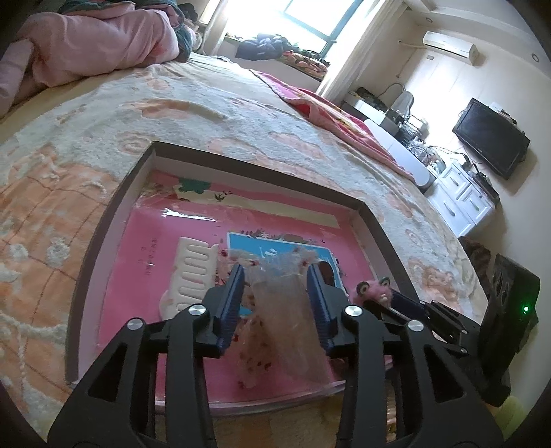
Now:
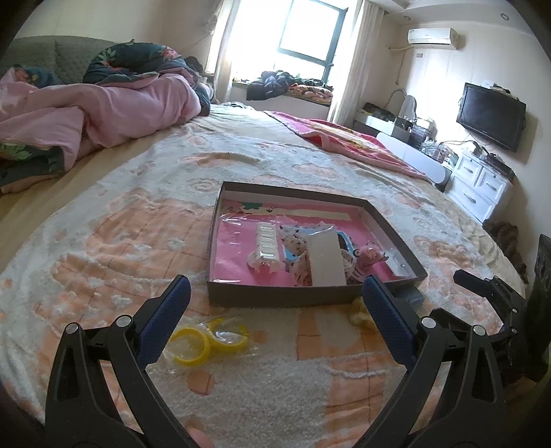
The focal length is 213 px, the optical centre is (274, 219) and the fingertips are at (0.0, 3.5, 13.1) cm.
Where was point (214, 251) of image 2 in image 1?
[106, 276]
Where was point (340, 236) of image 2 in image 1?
[323, 262]
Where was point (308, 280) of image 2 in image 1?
[265, 362]
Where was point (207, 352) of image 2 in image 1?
out of view
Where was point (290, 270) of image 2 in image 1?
[234, 345]
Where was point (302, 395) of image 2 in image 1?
out of view
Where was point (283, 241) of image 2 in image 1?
[228, 268]
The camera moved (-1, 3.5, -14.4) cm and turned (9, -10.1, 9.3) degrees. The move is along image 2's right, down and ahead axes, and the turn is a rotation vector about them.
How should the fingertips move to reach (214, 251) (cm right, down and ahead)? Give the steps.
Same point in image 1: (106, 276)
Lens distortion: too large to triangulate
Estimated depth ≈ 24.5 cm
Right of the camera ≈ -7.2 cm
Down from the camera ≈ 3.8 cm
Offset = (right, down, depth) − fingertips = (-7.2, 3.8, 24.5) − (0.0, 3.5, 13.1) = (-7.2, 0.3, 11.4) cm
Is that point where the fingertips would close? no
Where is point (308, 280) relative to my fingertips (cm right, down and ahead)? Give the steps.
Same point in image 1: (265, 362)
Lens distortion: too large to triangulate
Estimated depth ≈ 23.9 cm
Right of the camera ≈ 3.9 cm
Down from the camera ≈ 7.1 cm
Offset = (right, down, depth) − fingertips = (3.9, 7.1, 23.9) − (0.0, 3.5, 13.1) = (3.9, 3.6, 10.8) cm
Is that point where the fingertips would close? no
